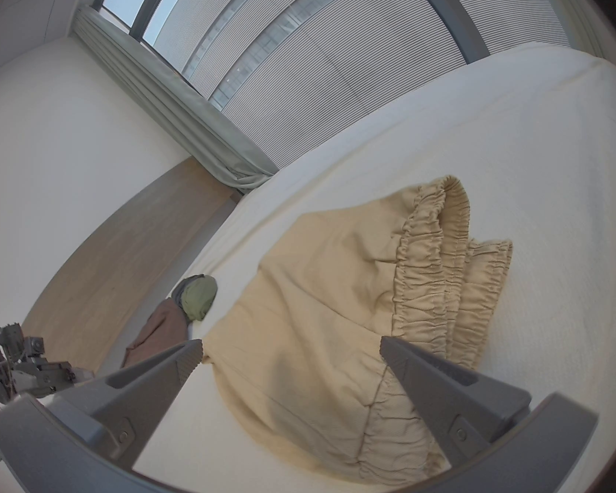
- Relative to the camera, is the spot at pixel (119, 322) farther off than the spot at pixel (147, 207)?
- No
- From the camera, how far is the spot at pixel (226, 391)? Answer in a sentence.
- I'd estimate 13.6 centimetres.
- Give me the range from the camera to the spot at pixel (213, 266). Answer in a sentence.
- That's 53.8 centimetres.
